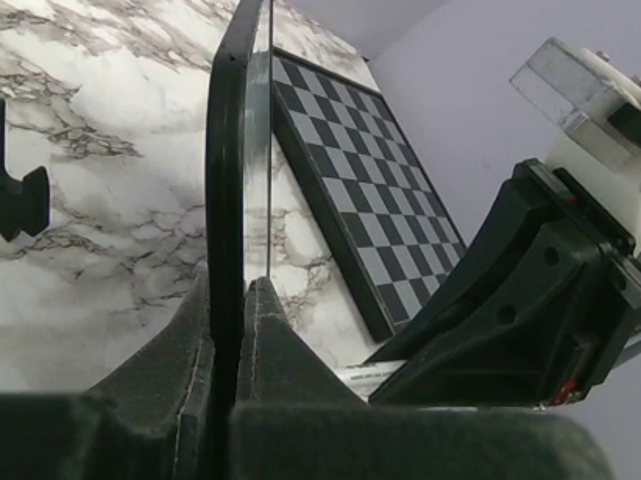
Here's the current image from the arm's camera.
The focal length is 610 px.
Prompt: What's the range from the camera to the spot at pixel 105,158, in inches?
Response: 14.1

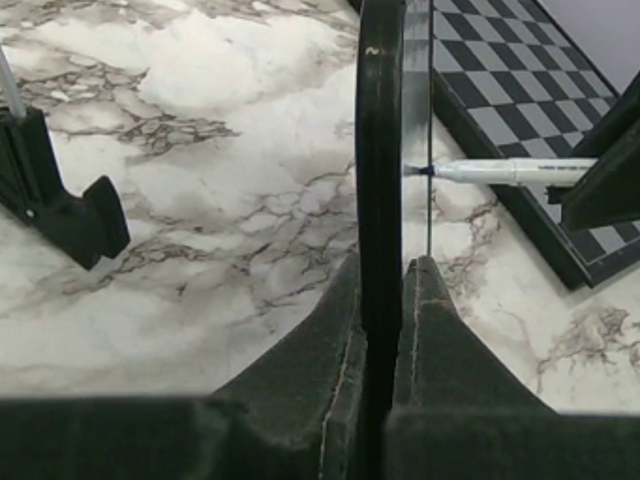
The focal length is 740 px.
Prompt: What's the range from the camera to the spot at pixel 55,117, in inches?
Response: 13.8

